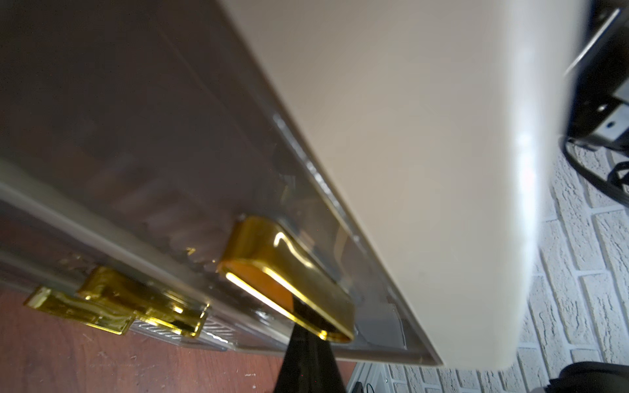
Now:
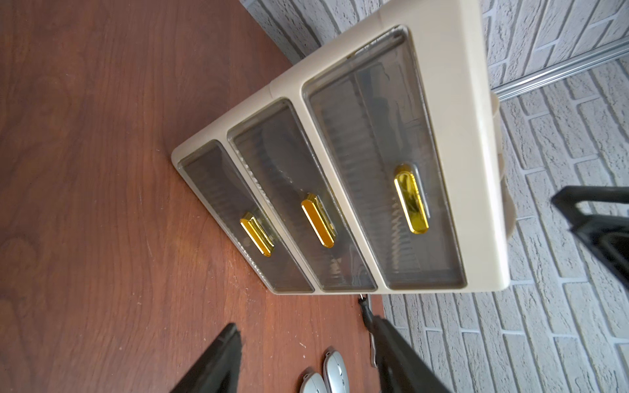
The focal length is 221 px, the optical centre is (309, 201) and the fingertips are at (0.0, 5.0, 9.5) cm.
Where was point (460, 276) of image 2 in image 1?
[431, 356]
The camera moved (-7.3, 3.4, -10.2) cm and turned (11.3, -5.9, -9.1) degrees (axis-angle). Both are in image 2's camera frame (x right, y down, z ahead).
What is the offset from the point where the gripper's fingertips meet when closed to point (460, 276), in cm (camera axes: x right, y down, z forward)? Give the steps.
Same point in image 1: (431, 356)
Lens distortion: small
With the camera's turn undone = (431, 356) rotated by (-11.3, 5.9, 9.1) degrees = (454, 474)
Shift in y = 474 - 276 = 198 px
Pixels from centre = 474 - 201 = 273 px
Depth = (focal length × move down - pixels from centre × move ahead) / shift = (221 × 3.4 - 273 × (-10.2)) / 198 = (751.4 - (-2784.6)) / 198 = 3536 / 198 = 17.9 cm
Right of the camera ≈ 12.3 cm
Down from the camera ≈ 5.7 cm
Offset = (right, down, depth) - fingertips = (12.3, 5.7, 17.9) - (0.0, 5.0, 9.5) = (12.3, 0.7, 8.4) cm
Between the fingers? no
